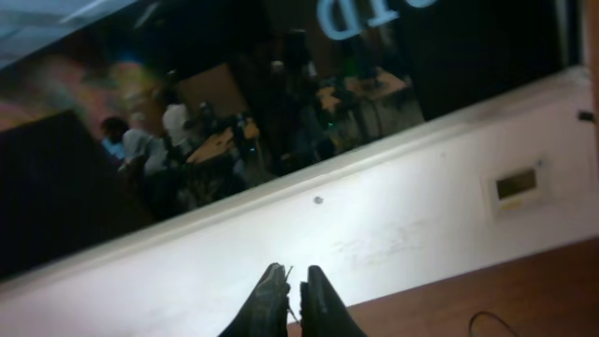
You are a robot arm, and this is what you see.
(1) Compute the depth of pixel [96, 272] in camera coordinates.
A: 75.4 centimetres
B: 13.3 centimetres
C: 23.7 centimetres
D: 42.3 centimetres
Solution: A
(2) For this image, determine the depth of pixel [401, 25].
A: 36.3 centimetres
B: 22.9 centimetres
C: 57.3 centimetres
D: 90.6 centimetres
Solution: C
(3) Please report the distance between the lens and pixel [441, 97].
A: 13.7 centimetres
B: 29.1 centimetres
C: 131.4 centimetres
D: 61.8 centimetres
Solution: D
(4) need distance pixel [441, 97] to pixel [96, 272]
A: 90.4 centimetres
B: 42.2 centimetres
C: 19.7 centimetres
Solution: A
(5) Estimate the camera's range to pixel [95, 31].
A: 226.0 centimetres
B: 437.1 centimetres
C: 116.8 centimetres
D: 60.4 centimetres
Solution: D
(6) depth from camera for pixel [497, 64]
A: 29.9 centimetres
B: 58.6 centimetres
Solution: B
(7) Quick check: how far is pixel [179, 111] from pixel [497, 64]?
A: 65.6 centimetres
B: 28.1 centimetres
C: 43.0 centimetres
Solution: A
